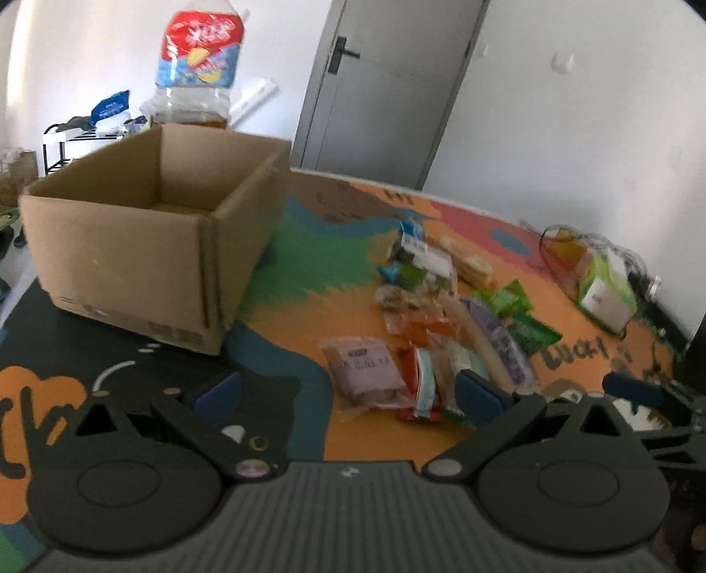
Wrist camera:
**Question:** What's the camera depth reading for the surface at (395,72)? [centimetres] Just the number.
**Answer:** 158.9

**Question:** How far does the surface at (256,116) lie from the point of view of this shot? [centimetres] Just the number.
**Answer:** 163.2

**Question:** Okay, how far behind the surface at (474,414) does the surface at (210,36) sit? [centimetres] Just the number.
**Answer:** 16.6

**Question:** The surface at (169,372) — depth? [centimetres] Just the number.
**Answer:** 18.6

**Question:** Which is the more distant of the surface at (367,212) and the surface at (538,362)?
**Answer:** surface at (367,212)

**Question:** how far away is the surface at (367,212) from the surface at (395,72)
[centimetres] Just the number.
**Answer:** 165.2

